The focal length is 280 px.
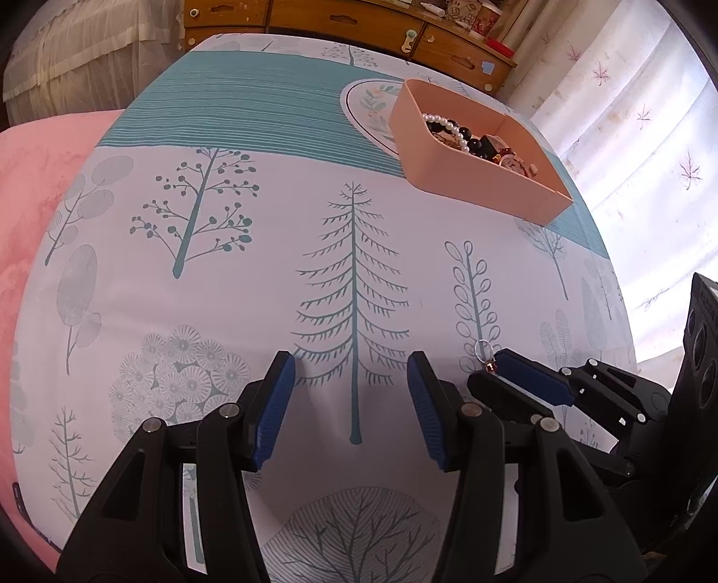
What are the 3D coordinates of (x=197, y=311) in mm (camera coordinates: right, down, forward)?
(-85, 15, 134)

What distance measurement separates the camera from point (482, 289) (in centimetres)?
19.5

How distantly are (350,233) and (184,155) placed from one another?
0.489ft

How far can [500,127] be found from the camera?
11.17 inches

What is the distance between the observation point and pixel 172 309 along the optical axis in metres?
0.130

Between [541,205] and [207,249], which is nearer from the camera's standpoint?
[207,249]

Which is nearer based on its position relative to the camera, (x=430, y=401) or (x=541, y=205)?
(x=430, y=401)

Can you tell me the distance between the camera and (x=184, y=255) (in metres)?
0.144

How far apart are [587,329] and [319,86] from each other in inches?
16.22

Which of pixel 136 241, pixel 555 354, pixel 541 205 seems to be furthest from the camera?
pixel 541 205

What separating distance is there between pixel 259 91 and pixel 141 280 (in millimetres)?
229

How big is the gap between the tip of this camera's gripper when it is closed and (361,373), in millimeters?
22

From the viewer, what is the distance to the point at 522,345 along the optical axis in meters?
0.185

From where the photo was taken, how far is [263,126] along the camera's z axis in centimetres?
20.7

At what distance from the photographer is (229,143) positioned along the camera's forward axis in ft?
0.622

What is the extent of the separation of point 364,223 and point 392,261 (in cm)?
3.3

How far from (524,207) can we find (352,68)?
0.298 metres

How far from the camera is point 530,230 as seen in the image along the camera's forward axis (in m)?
0.251

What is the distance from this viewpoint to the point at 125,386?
104mm

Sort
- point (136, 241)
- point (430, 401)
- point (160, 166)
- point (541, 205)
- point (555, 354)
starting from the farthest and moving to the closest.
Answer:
point (541, 205), point (555, 354), point (160, 166), point (136, 241), point (430, 401)

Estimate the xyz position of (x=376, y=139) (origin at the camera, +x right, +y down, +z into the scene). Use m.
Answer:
(0.023, -0.138, 0.238)

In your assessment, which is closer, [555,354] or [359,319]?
[359,319]

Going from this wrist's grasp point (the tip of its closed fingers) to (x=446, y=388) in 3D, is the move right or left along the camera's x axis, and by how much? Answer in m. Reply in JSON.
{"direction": "right", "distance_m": 0.033}

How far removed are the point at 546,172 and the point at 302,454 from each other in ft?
1.188

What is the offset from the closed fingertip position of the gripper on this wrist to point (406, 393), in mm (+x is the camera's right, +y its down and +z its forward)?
(32, 28, 17)

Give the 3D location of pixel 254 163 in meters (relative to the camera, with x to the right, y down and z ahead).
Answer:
(-0.074, -0.091, 0.187)

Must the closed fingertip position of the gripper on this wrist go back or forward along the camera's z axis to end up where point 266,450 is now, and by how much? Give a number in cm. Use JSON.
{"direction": "back", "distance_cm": 6.4}
